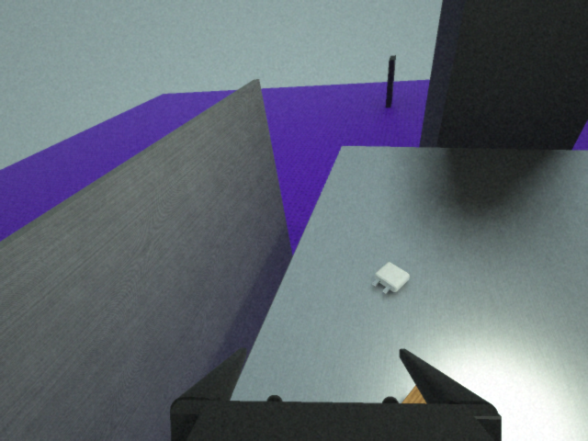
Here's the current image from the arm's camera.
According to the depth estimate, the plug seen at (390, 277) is 0.487 m from the camera.
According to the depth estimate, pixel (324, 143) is 2.735 m from the camera.
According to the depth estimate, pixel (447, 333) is 0.418 m from the camera.
